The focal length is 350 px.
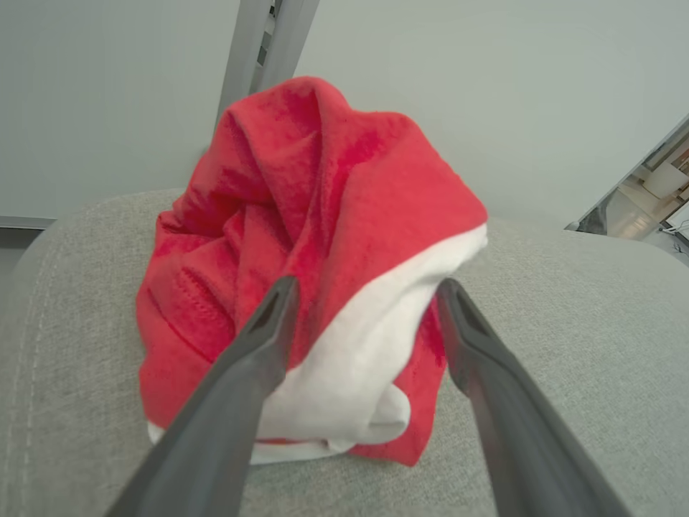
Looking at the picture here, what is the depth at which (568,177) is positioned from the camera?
828 mm

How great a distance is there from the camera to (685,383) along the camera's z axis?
0.288 meters

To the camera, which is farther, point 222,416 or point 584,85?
point 584,85

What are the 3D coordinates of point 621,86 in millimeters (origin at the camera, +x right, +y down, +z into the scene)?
(548, -341, 659)

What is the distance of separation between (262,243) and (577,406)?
21.4cm

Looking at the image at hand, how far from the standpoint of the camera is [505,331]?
23.7 centimetres

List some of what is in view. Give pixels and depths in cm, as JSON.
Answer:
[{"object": "seat", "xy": [613, 373], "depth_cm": 25.2}]

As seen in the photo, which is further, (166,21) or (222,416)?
(166,21)

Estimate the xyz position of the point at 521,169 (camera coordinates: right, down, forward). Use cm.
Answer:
(38.4, -19.3, 74.5)

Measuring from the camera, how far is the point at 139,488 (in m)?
0.053

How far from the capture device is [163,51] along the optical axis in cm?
38.7

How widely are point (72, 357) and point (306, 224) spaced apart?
0.119 metres

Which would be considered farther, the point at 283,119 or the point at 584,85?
the point at 584,85

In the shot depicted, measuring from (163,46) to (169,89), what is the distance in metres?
0.048

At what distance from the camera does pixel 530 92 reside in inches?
23.64

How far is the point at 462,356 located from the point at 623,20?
2.523ft

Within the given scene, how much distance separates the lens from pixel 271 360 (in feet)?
0.281

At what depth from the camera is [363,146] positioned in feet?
0.380
